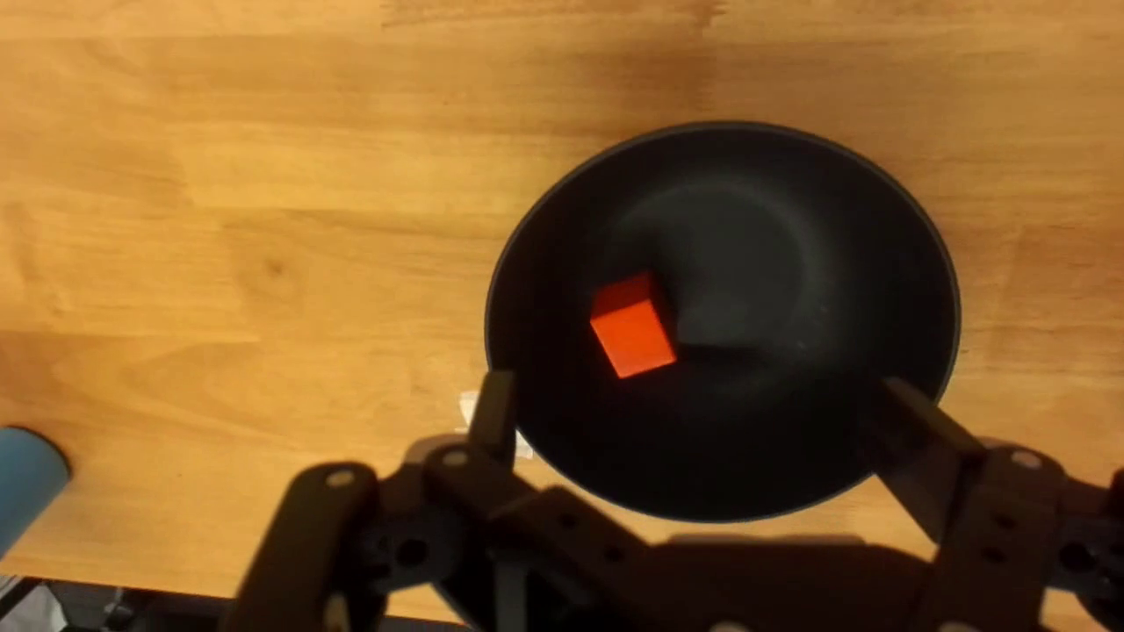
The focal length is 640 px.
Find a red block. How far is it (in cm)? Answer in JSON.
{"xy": [626, 321], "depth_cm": 27.0}
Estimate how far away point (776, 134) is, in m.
0.204
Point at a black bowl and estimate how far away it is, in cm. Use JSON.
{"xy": [786, 242], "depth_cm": 27.8}
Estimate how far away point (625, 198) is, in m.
0.272
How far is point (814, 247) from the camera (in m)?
0.276
